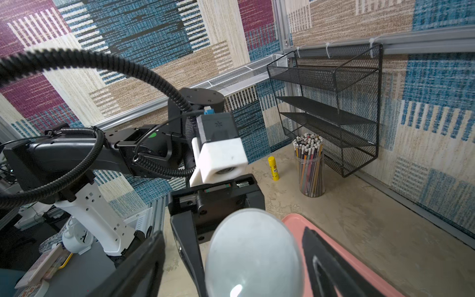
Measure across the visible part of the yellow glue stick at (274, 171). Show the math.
True size ≈ 10.2 cm
Edge pixels: (270, 156), (277, 180)
Apparent size = √((277 − 270)² + (180 − 156)²) = 25 px
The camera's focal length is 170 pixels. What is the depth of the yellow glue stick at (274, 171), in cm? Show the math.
Depth = focal length × true size / apparent size = 170 × 10.2 / 25 = 69.4 cm
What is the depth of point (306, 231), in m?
0.097
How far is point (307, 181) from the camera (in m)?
0.535
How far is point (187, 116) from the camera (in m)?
0.165
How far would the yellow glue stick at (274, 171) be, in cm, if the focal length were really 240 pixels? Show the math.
Depth = focal length × true size / apparent size = 240 × 10.2 / 25 = 97.9 cm
